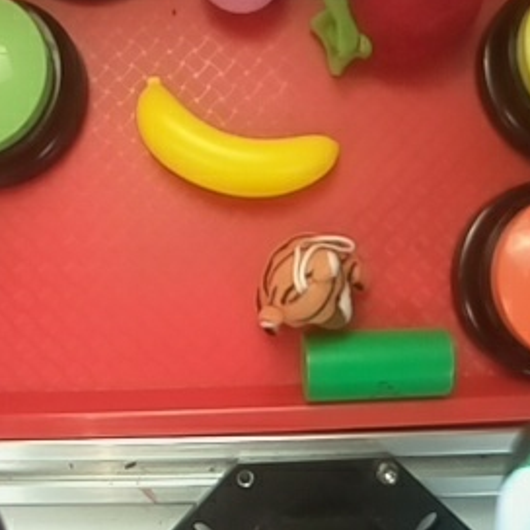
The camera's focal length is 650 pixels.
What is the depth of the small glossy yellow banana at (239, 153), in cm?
27.9
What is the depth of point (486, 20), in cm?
29.2
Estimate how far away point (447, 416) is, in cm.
27.5
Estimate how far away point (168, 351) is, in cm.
28.8
